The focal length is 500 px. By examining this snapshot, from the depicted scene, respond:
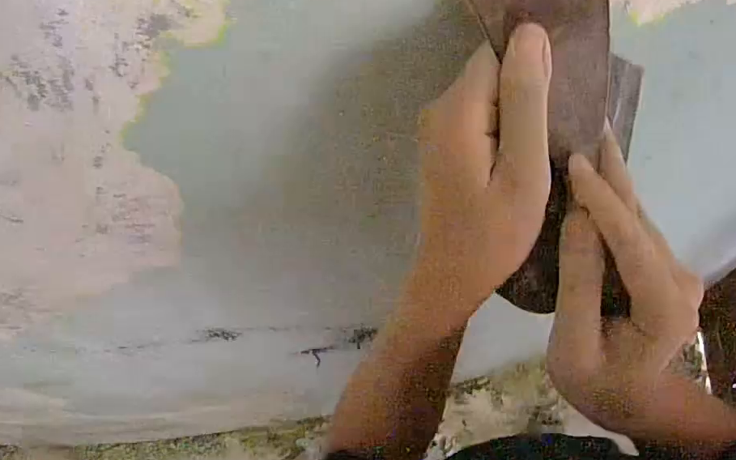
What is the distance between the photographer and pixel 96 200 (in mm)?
297

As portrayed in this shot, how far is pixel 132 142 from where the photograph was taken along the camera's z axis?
0.849 feet

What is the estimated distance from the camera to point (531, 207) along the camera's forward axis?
0.216m

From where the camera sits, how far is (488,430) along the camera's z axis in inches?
54.84

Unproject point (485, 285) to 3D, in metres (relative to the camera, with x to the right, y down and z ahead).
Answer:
(0.056, 0.027, 0.235)

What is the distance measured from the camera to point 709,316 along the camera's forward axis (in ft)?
4.564

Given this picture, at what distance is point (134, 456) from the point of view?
149.1 centimetres

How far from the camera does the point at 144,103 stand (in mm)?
237

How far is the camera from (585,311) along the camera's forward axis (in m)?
0.217

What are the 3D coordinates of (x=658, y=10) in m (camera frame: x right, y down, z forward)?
(0.174, -0.129, 0.242)

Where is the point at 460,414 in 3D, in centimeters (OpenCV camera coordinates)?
(26.7, 56.2, 141.7)

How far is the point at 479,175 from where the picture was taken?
0.214 m
